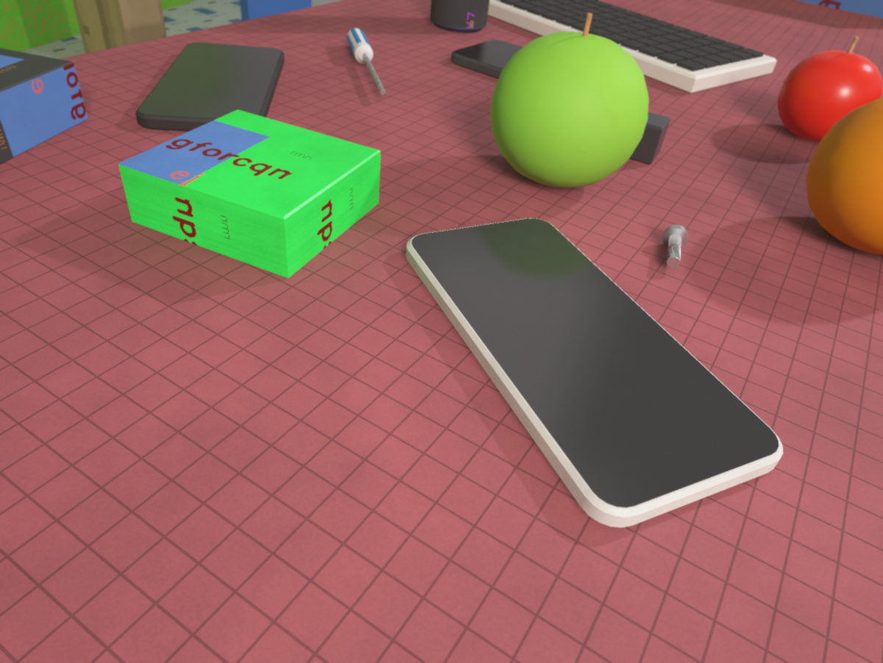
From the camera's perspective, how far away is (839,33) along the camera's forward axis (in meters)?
0.737

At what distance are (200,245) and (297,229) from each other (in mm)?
48

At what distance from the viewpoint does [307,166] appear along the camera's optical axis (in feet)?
0.893

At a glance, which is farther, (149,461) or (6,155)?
(6,155)

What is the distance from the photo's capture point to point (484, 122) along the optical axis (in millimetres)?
409

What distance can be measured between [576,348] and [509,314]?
0.029m

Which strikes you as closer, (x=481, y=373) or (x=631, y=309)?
(x=481, y=373)

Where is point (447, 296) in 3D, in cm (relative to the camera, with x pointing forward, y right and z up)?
(24.4, 0.2, 1.4)

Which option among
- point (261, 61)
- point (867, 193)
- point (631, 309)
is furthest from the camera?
point (261, 61)

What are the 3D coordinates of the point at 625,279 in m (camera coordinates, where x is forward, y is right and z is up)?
(0.280, 0.082, 0.023)

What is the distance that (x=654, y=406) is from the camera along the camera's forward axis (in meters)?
0.207

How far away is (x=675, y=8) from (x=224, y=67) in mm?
582

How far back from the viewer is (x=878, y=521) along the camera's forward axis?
0.190 m

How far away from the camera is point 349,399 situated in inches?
8.16

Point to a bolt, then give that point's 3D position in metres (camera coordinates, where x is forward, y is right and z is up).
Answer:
(675, 244), at (0.293, 0.108, 0.040)

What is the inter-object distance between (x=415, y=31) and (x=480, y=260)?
1.258 ft

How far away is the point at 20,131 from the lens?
0.311 metres

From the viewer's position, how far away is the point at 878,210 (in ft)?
0.939
